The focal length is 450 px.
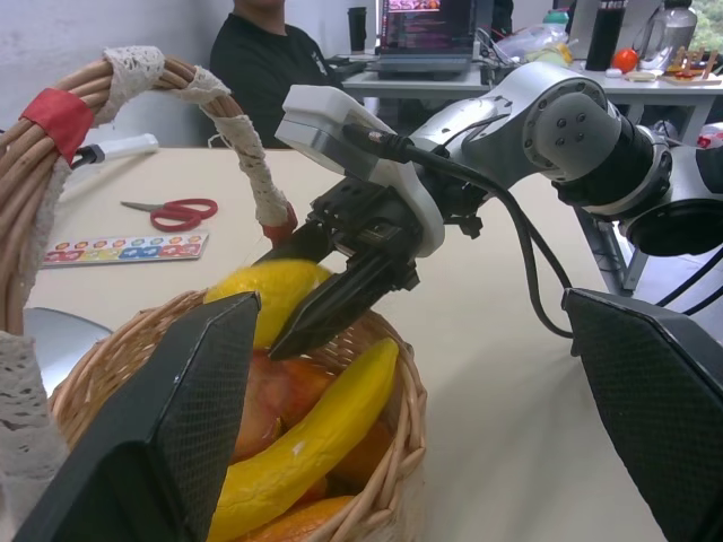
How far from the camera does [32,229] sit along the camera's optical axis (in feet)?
0.397

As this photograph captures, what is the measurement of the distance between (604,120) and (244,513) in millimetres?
285

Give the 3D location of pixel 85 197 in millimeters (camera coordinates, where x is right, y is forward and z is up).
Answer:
(-441, 718, 122)

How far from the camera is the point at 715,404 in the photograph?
0.198 ft

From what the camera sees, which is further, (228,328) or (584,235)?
(584,235)

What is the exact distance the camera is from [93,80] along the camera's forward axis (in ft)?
0.404

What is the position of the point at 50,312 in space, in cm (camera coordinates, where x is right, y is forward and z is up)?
(-30.0, 43.2, -3.9)

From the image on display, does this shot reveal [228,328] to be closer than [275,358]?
Yes

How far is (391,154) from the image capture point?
190mm

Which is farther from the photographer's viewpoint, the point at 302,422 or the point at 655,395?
the point at 302,422

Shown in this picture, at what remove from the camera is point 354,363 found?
252 millimetres

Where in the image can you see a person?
(270,69)

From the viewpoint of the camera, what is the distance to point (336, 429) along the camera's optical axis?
22.0 cm

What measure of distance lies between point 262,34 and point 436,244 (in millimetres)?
1016

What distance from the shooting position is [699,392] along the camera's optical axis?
0.205 feet

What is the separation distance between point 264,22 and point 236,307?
1156mm

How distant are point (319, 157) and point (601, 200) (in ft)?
0.672

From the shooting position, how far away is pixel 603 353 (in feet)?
0.286
